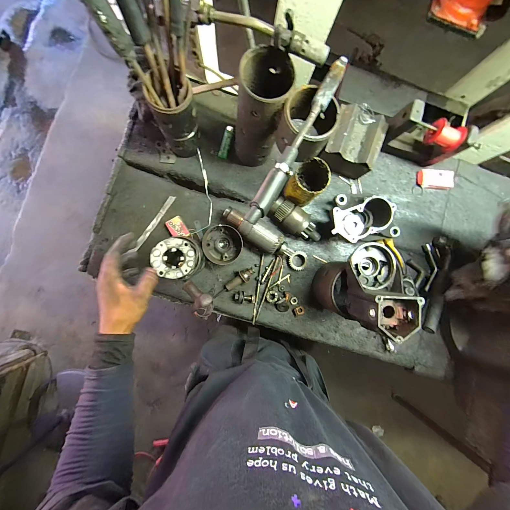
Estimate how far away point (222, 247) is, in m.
0.519
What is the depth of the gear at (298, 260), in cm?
56.9
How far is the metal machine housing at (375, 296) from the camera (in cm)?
47.2
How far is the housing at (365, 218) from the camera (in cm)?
54.5
